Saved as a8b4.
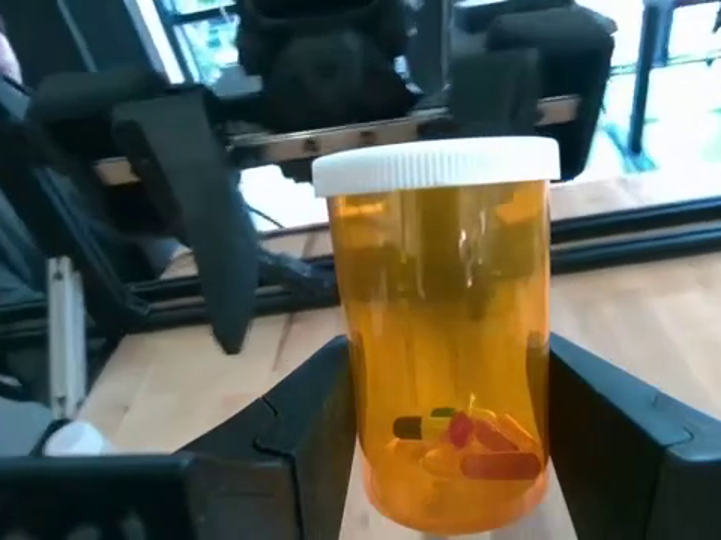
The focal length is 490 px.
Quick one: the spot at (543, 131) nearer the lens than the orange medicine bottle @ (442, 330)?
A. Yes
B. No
B.
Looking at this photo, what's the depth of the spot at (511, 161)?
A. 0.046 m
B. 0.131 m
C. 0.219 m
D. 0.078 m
D.
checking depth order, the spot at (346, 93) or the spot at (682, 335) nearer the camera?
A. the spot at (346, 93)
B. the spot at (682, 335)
A.
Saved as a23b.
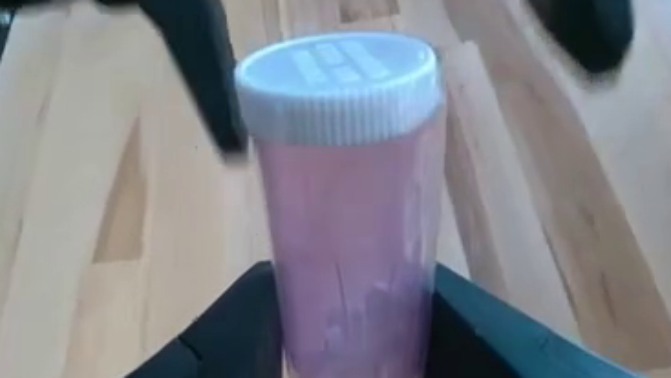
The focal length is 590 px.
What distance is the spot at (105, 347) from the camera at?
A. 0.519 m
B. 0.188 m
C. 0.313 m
C.
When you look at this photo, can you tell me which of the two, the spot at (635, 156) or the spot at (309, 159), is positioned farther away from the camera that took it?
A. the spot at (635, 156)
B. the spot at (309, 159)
A.
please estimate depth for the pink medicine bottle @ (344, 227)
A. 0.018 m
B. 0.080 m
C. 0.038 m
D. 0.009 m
B.
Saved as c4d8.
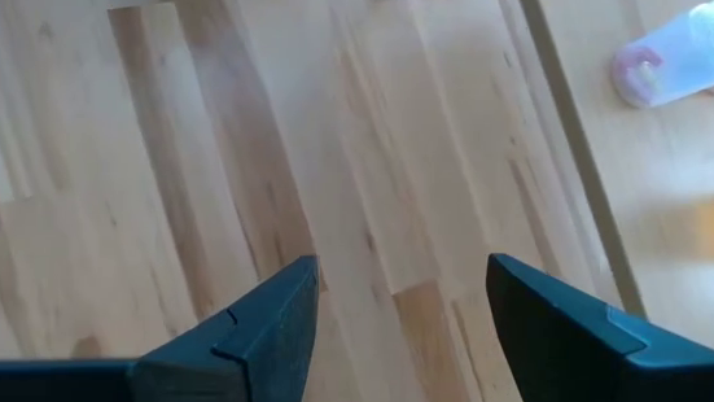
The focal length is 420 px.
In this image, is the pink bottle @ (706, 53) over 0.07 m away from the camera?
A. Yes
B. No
A.
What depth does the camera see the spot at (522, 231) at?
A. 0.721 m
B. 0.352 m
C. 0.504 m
B.
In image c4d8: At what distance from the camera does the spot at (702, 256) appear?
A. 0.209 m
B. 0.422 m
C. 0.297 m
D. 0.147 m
A.
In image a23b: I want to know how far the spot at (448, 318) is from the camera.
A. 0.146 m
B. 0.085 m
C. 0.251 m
B.
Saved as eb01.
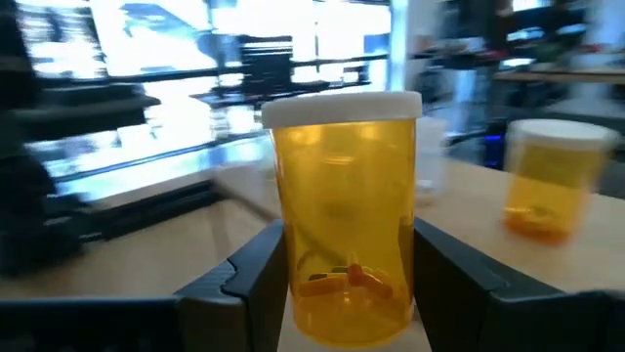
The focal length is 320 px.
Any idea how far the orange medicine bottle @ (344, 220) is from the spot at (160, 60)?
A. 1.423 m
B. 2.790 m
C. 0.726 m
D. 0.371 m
B.
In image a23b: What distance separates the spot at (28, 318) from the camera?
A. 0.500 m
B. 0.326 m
B.
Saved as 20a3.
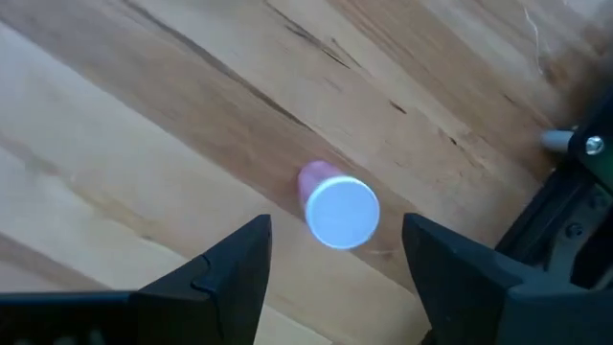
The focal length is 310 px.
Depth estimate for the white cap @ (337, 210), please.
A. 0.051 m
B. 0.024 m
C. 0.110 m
C.
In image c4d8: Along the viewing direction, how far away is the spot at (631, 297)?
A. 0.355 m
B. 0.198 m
B.
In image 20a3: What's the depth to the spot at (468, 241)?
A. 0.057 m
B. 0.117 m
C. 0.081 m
C.
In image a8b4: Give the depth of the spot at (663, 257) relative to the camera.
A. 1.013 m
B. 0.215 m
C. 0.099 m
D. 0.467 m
D.
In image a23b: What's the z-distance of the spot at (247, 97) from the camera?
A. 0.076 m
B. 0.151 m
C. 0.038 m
A.
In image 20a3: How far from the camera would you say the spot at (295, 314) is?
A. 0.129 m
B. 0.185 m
B.
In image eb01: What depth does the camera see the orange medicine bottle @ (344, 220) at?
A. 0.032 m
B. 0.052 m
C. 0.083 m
C.
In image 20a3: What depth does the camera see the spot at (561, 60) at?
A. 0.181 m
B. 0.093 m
A.
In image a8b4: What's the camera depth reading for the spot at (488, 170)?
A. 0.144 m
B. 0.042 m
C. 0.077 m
C.
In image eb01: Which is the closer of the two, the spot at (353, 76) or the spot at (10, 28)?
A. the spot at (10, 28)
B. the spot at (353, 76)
A.
